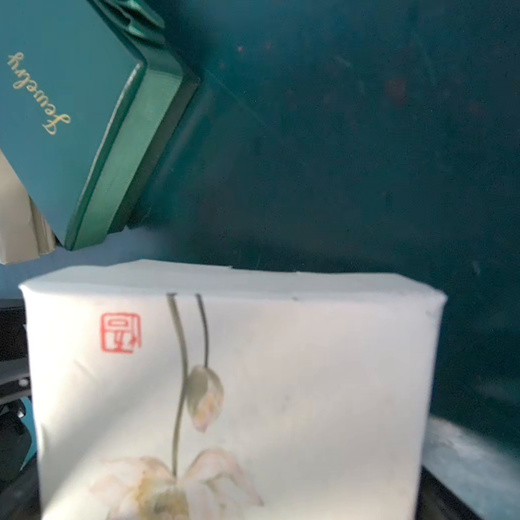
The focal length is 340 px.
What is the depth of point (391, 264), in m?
0.104
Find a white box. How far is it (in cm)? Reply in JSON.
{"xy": [282, 514], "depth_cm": 6.9}
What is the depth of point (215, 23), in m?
0.119
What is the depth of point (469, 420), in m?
0.102
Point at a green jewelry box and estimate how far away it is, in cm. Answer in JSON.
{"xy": [89, 88], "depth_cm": 11.6}
